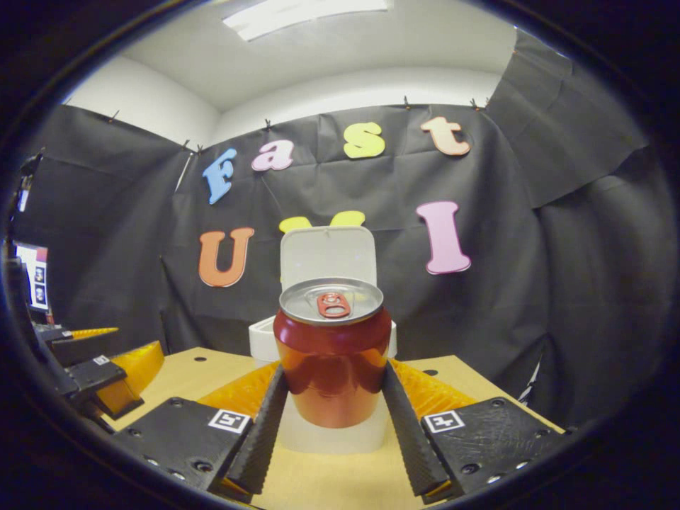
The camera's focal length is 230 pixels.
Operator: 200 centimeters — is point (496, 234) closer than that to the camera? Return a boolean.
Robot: true
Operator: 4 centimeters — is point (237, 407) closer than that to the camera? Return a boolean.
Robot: false
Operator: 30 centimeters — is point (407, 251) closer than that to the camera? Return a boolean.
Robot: false
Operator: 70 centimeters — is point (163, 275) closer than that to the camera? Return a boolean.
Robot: false
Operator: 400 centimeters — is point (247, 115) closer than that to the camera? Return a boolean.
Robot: true
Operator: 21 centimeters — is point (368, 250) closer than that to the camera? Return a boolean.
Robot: false
